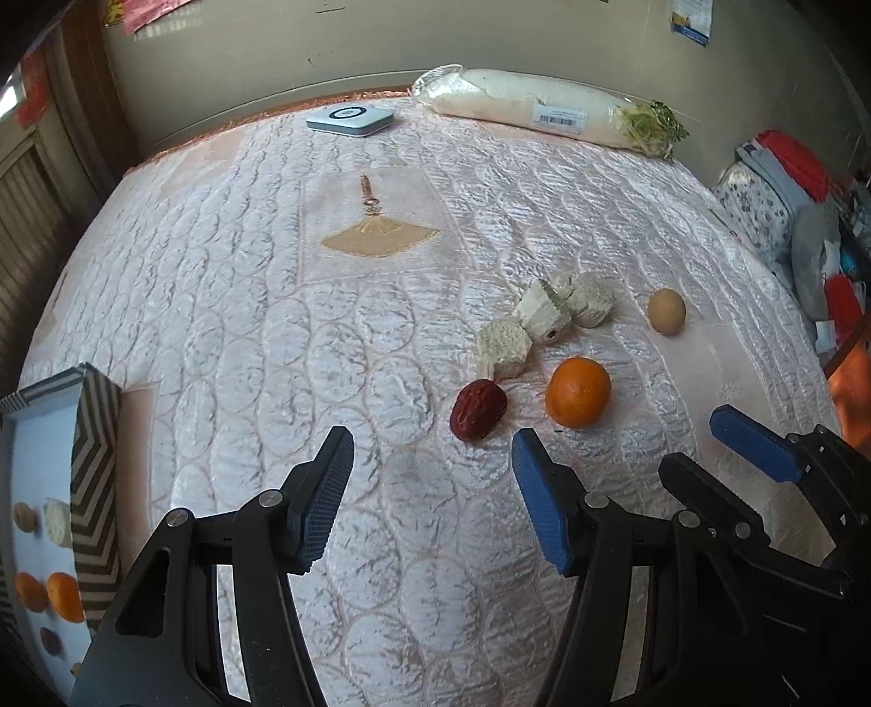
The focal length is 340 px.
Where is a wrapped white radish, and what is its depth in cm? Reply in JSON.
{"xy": [544, 111], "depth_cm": 27.2}
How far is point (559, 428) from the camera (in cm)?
14.8
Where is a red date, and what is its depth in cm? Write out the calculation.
Pixel: (478, 410)
Edge pixels: (458, 438), (495, 383)
Apparent size = √((495 - 458)² + (438 - 383)²) = 66 px
Physical size ≈ 2.8 cm
Depth = focal length · physical size / apparent size = 340 · 2.8 / 66 = 14.4 cm
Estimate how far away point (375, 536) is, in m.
0.12
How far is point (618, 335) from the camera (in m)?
0.17
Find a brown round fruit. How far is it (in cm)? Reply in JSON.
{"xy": [666, 310], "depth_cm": 16.4}
